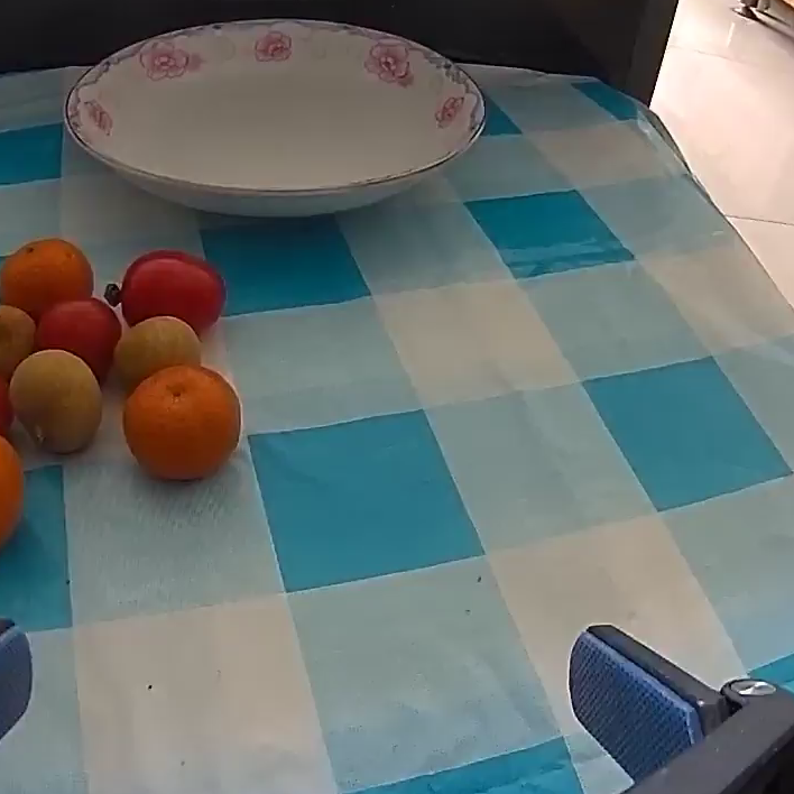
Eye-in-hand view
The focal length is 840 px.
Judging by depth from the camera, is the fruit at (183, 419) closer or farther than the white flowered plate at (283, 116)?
closer

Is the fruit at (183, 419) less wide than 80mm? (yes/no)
yes

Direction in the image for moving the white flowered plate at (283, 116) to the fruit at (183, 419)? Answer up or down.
down

